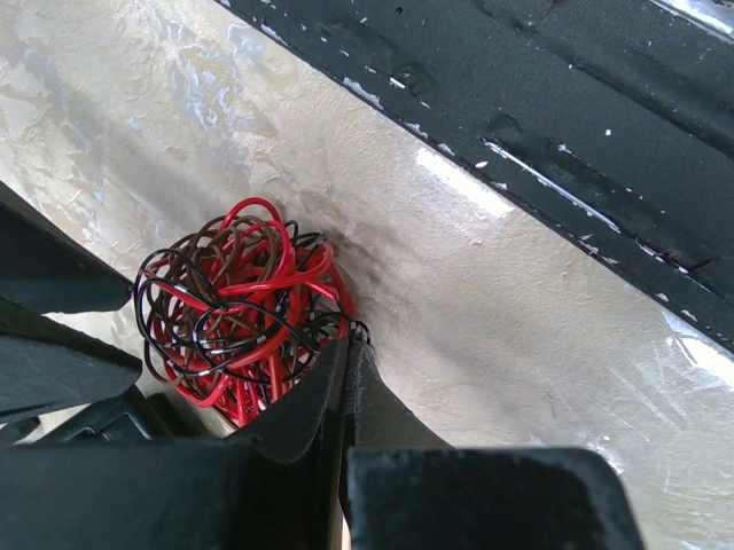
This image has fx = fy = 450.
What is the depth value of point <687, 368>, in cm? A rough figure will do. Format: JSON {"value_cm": 14}
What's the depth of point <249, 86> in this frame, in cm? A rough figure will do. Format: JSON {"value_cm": 18}
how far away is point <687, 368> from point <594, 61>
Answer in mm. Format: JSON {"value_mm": 95}
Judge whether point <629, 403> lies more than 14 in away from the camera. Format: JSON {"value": false}
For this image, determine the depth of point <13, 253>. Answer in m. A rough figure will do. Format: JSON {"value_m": 0.15}
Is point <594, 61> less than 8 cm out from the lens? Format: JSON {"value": false}
